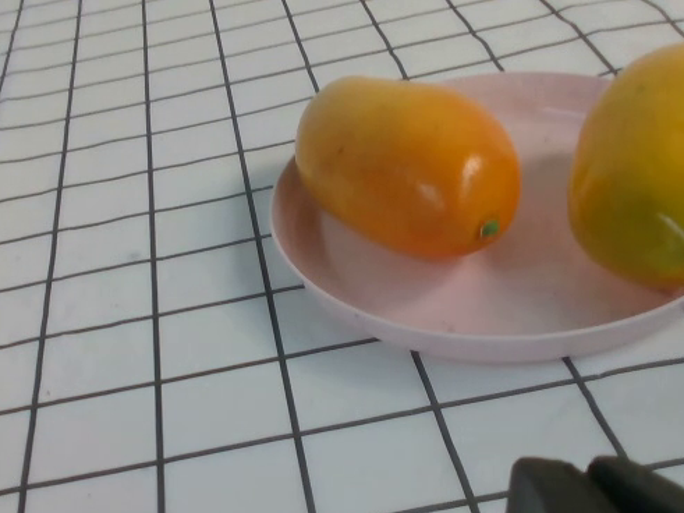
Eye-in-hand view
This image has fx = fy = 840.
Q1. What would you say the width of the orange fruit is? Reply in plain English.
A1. About 6.2 cm across.

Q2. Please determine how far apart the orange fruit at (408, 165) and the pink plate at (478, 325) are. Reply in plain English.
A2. Roughly 6.2 cm in a straight line.

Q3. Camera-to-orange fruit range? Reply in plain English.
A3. Its depth is about 29.7 cm.

